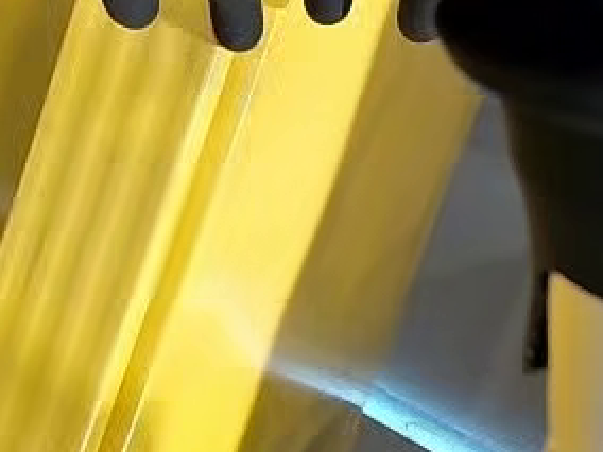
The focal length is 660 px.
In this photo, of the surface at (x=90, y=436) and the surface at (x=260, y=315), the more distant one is the surface at (x=260, y=315).
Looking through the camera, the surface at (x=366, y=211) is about 0.338m away.
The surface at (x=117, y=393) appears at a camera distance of 0.166m.
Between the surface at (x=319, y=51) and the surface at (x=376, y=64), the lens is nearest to the surface at (x=319, y=51).
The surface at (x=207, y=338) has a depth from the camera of 0.202m.
